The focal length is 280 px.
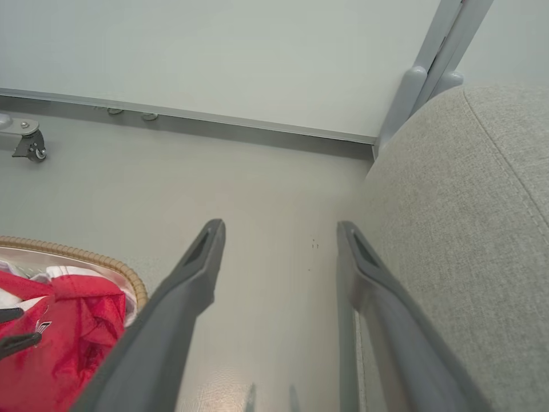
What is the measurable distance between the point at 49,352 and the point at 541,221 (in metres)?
0.390

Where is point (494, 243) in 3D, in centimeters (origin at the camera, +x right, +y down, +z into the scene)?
(13.4, 2.3, 17.0)

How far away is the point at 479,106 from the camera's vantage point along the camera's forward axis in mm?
237

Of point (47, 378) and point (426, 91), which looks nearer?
point (47, 378)

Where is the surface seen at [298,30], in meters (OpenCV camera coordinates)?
(0.041, -0.299, 0.475)

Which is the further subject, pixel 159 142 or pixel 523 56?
pixel 159 142

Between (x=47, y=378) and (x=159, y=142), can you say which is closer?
(x=47, y=378)

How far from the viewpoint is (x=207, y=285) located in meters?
0.086

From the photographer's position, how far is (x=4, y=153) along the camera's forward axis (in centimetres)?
59.4

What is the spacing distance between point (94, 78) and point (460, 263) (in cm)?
70.8

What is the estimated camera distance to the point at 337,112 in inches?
22.92

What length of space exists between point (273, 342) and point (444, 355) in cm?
38.4

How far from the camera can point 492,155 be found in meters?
0.200

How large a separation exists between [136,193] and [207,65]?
0.287 metres

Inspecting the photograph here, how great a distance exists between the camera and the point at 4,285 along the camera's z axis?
0.318 m

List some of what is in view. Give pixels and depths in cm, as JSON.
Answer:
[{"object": "caster", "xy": [36, 150], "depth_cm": 56.2}]

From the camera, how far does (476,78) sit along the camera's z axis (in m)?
0.504

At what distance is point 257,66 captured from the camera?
52.7 cm
